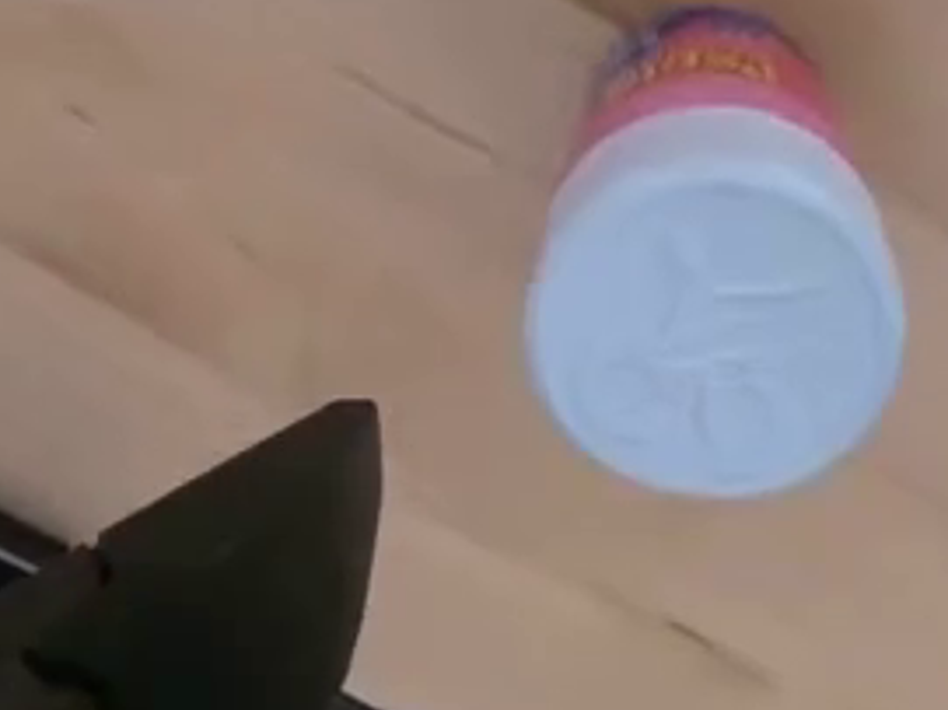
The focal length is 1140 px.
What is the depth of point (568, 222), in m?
0.110
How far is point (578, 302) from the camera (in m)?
0.109
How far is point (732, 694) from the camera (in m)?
0.230
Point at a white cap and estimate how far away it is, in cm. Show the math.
Position in the image: (715, 313)
Edge pixels: (715, 110), (715, 494)
Size in the image = 494 - 110 = 384 px
Physical size: about 3.9 cm
Depth = focal length * physical size / size in the image = 1140 * 3.9 / 384 = 11.6 cm
